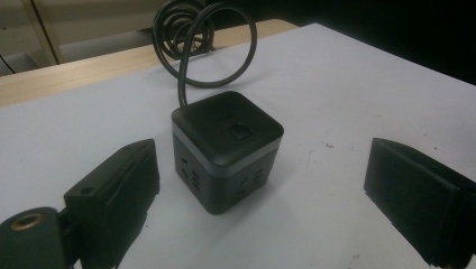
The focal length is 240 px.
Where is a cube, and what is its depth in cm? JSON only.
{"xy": [227, 148], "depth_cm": 14.5}
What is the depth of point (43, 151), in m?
0.20
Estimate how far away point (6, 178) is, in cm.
17.5
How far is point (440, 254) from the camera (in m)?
0.07
